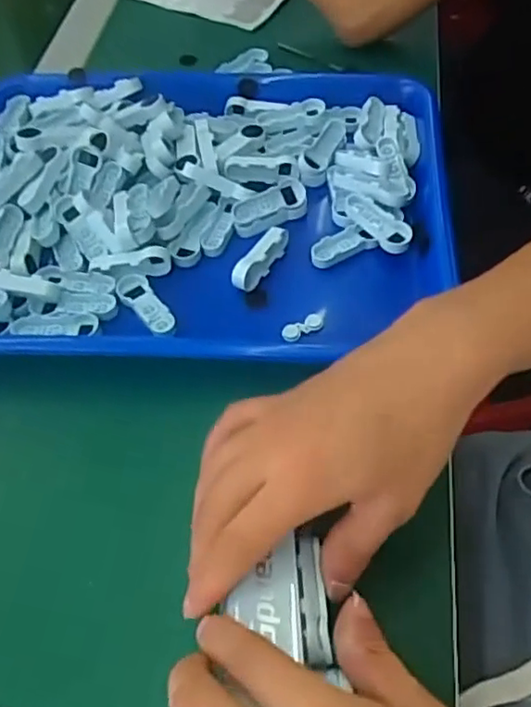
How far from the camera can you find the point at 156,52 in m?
0.608

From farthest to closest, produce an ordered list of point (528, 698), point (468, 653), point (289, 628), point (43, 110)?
point (43, 110), point (468, 653), point (528, 698), point (289, 628)

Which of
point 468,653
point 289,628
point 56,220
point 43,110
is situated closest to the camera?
point 289,628

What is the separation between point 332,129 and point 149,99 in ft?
0.435

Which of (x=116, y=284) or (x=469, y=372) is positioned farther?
(x=116, y=284)

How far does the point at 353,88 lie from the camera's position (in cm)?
43.5

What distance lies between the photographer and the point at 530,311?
0.254 metres

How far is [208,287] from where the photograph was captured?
0.382m

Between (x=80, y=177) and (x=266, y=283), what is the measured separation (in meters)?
0.141

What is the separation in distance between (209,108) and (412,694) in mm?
393

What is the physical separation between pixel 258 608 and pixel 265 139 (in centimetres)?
31.0

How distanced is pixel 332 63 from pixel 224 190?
169mm

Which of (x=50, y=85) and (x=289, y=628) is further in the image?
(x=50, y=85)

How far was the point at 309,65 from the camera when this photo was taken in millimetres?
498

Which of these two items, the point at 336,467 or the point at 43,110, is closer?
the point at 336,467

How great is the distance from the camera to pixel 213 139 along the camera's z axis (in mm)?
422

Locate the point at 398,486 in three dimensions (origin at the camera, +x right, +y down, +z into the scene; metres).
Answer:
(0.052, 0.052, 0.242)

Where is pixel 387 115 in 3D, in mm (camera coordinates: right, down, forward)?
(87, -171, 432)

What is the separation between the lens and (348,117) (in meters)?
0.451

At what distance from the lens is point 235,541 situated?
0.243 m

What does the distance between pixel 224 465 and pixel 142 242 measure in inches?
6.86

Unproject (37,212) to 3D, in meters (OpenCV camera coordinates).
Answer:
(-0.145, -0.090, 0.396)

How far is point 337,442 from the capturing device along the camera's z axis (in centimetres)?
23.6
